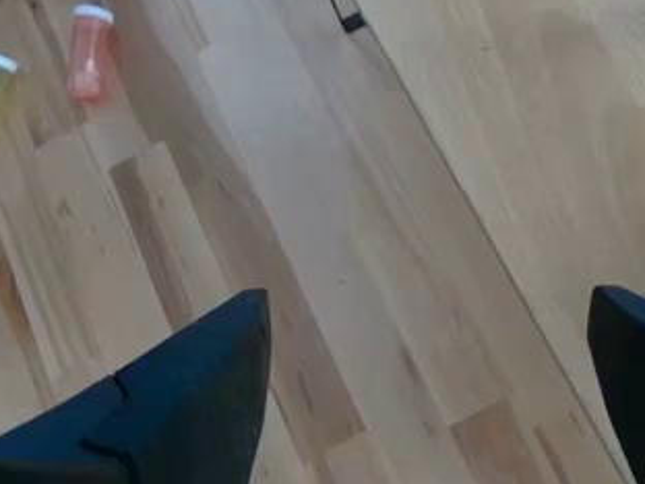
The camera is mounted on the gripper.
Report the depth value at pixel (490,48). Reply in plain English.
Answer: The range from the camera to pixel (490,48) is 27.0 cm.
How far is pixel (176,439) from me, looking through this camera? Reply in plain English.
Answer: Seen from the camera, pixel (176,439) lies at a depth of 7.0 cm.
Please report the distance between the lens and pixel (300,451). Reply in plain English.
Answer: Along the camera's viewing axis, pixel (300,451) is 40.9 cm out.
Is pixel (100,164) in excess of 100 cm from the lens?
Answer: Nope
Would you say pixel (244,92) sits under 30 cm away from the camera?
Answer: Nope
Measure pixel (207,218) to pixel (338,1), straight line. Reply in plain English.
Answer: The distance separating pixel (207,218) and pixel (338,1) is roughly 17.0 cm.
